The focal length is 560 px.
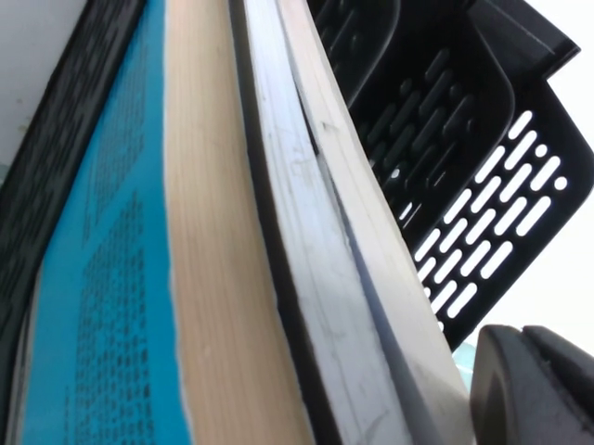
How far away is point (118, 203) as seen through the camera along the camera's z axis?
0.464 feet

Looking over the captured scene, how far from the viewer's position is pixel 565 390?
89mm

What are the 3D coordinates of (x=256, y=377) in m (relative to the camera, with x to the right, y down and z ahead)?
(-0.007, 0.025, 0.094)

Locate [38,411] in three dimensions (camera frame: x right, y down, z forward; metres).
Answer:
(-0.075, 0.053, 0.165)

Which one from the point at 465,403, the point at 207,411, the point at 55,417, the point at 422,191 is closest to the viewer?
the point at 207,411

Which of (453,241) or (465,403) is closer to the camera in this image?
(465,403)

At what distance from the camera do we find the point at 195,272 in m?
0.102

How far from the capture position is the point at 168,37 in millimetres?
140

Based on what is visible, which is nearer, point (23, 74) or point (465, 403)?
point (465, 403)

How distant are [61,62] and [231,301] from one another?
26.1 centimetres

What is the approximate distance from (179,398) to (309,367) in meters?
0.023

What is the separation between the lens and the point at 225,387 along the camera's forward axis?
0.091 metres

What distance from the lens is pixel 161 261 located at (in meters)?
0.105

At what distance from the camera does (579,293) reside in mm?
586

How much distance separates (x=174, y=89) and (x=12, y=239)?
18.9 centimetres

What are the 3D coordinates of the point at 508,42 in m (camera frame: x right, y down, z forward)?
(0.111, -0.099, 0.303)

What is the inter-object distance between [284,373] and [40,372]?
4.29 inches

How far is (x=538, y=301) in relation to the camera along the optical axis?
1.943 feet

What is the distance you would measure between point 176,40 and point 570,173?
8.74 inches

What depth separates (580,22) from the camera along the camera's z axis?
0.339m

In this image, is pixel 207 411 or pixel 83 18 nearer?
pixel 207 411

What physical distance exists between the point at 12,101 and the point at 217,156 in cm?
27.6

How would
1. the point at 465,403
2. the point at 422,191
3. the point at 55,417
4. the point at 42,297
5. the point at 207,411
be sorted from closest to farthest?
1. the point at 207,411
2. the point at 465,403
3. the point at 55,417
4. the point at 42,297
5. the point at 422,191
